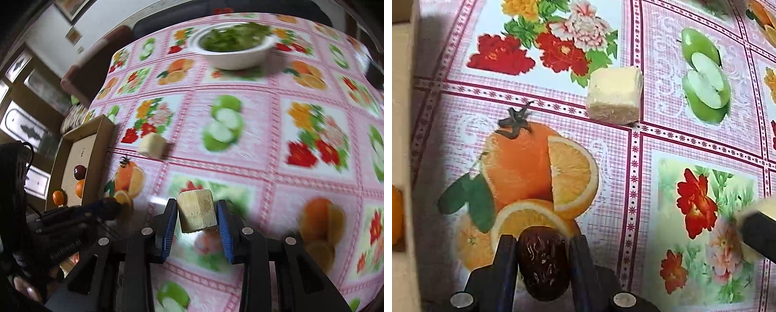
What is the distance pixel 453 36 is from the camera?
167 mm

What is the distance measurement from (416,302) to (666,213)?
140 millimetres

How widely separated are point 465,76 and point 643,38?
0.130m

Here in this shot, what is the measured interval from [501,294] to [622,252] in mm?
90

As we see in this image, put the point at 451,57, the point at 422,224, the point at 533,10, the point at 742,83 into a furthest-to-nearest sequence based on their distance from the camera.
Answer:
the point at 742,83 → the point at 533,10 → the point at 451,57 → the point at 422,224

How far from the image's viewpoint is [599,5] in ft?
0.673

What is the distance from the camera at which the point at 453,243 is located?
0.131 meters

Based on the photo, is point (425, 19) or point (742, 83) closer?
point (425, 19)

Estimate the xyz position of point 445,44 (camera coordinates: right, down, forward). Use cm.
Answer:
(-8.6, -7.2, 16.3)

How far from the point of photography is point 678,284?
0.522 feet

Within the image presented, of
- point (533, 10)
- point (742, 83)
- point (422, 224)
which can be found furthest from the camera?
point (742, 83)

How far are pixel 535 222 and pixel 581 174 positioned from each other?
3.7cm

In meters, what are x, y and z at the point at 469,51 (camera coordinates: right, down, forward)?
(-0.070, -0.066, 0.166)

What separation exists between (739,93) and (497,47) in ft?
0.633

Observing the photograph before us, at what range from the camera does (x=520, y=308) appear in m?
0.131

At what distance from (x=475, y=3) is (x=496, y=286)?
0.184 metres

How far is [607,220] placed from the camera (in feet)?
0.521

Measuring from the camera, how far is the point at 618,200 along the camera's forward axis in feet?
0.538

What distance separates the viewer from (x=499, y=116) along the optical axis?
0.159 metres

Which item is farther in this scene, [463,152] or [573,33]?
[573,33]

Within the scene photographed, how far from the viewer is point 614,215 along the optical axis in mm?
161

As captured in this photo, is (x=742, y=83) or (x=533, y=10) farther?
(x=742, y=83)

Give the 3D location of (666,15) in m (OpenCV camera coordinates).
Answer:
(0.073, -0.118, 0.224)
